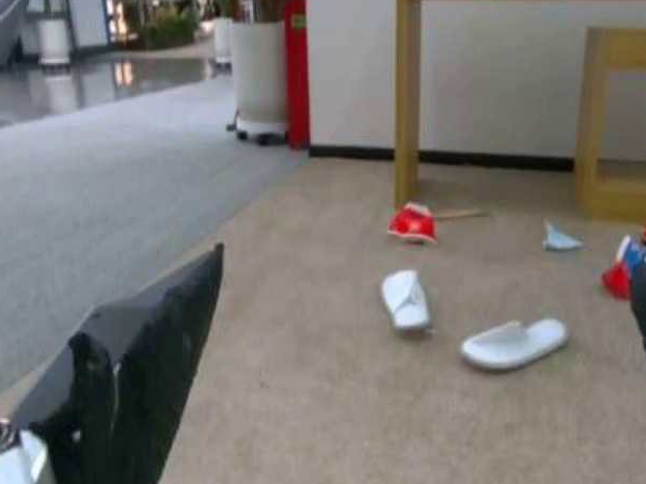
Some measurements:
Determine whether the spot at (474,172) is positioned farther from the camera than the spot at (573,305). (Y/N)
Y
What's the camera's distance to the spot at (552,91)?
6.9 ft
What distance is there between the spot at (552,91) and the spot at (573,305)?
3.8 ft
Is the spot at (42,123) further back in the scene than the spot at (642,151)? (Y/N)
Y
